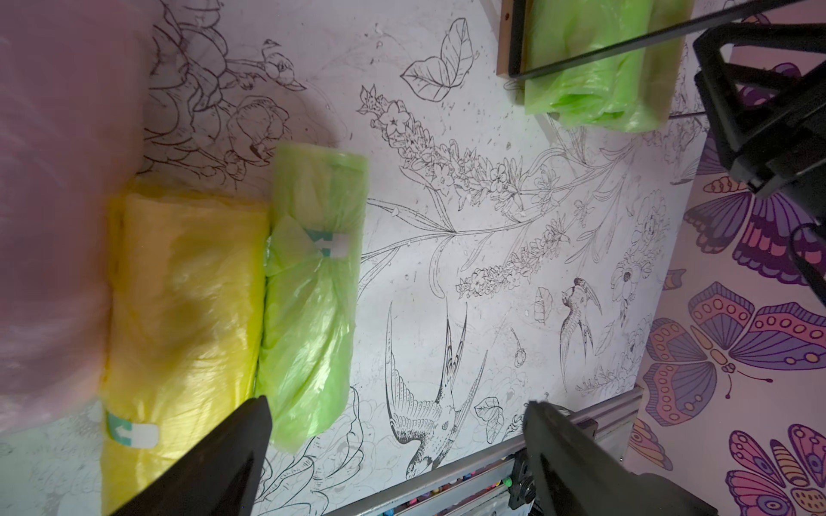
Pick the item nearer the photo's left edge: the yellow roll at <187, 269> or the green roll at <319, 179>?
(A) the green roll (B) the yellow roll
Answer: B
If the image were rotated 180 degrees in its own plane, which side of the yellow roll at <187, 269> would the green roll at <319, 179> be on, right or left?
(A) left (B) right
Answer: A
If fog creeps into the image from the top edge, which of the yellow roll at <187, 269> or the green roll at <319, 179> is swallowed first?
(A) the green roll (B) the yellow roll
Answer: A
